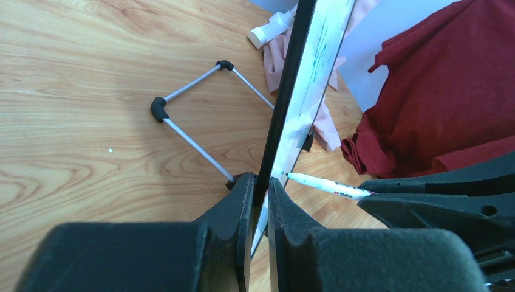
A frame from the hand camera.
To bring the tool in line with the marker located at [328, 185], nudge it right.
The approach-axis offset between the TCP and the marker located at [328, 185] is 3.3 cm.
